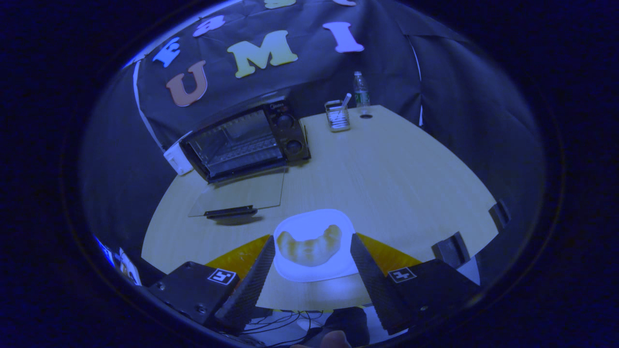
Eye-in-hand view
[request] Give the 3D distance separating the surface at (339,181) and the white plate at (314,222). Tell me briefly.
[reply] 11.9 cm
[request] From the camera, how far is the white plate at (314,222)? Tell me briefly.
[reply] I'd say 26.3 cm.
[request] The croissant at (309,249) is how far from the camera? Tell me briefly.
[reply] Looks like 20.6 cm.
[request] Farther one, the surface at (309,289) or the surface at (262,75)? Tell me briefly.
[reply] That would be the surface at (262,75).
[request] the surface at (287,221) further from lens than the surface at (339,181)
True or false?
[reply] false
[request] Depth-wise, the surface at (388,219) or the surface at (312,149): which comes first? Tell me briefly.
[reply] The nearer one is the surface at (388,219).
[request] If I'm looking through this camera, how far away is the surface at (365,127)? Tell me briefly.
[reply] Approximately 51.3 cm.
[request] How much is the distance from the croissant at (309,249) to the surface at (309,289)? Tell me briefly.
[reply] 7.6 cm or so.
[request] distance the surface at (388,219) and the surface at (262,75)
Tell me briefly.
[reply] Straight line: 89.8 cm.
